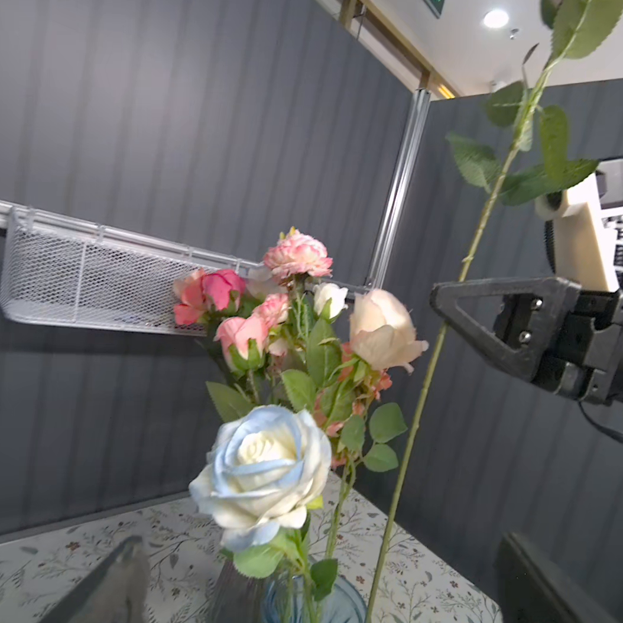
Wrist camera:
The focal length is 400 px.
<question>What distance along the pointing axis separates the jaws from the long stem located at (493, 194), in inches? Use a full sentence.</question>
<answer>Ignoring sideways offset, the long stem located at (493, 194) is ahead of the fingertips along the approach axis by 8.6 inches.</answer>
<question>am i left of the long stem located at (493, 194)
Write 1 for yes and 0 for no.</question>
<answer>1</answer>
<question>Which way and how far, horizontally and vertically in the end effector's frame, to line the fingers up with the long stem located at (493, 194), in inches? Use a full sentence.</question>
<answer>In the gripper frame, pointing the fingers straight at the long stem located at (493, 194) calls for a shift of 4.7 inches to the right and 1.7 inches up.</answer>
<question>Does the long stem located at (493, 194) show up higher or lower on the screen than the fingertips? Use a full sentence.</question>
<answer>The long stem located at (493, 194) is higher in the picture.</answer>
